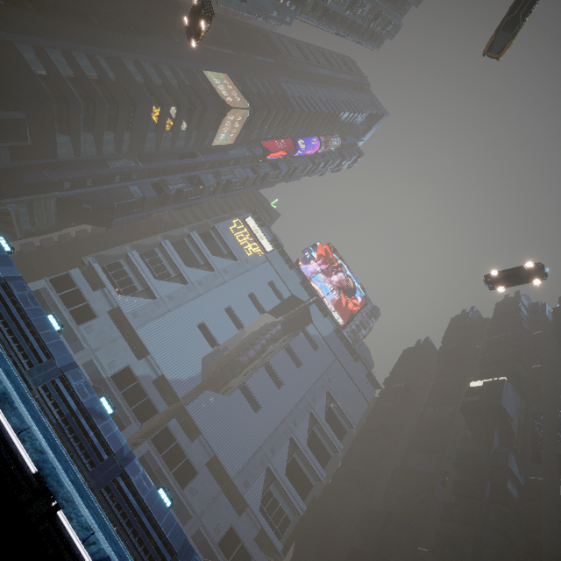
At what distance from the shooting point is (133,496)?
14.5 m

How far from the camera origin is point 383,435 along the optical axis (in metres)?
58.2

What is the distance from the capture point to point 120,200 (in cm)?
4366

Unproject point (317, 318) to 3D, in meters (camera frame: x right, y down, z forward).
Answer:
(8.28, 8.47, 62.31)

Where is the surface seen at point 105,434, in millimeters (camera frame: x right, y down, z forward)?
(-9332, 8209, 14969)

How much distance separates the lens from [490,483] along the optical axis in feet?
115

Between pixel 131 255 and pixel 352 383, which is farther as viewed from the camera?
pixel 352 383

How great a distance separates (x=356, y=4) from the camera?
145ft

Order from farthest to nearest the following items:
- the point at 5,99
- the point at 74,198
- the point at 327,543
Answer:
1. the point at 327,543
2. the point at 74,198
3. the point at 5,99

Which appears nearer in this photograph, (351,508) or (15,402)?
(15,402)

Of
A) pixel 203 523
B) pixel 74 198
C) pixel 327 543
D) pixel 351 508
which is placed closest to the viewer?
pixel 203 523

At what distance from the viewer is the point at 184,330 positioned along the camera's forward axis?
1788 inches

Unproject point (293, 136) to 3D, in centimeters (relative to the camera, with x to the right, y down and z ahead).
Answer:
(327, -3708, 7212)

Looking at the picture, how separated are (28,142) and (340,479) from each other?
69841 mm

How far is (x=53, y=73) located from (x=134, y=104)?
854cm

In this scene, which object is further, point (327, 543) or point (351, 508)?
point (351, 508)

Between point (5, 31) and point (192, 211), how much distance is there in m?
45.6

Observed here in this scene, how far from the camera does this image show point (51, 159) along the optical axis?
37094 mm

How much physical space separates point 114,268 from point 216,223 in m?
21.7

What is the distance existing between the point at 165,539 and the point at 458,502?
3891 cm

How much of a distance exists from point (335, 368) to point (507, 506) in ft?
103

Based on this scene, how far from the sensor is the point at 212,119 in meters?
48.9

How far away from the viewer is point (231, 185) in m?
60.8
